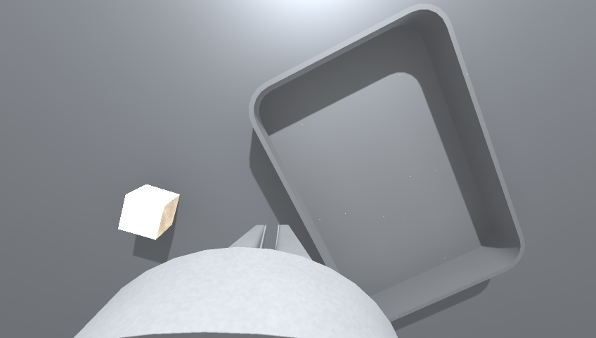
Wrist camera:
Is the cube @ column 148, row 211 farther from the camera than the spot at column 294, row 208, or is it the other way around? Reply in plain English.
The spot at column 294, row 208 is further.
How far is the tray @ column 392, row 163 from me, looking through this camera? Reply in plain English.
That's 20.0 cm.
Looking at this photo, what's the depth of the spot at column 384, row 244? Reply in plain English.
21.4 cm from the camera.
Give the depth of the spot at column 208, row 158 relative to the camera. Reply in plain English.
About 19.9 cm.
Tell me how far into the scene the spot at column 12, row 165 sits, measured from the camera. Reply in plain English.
The depth is 19.6 cm.
